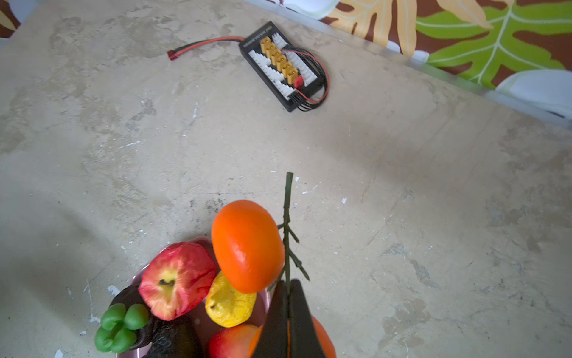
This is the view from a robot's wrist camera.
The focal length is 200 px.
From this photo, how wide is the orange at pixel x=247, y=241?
3.2cm.
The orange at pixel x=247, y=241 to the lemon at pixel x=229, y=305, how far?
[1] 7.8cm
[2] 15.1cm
2
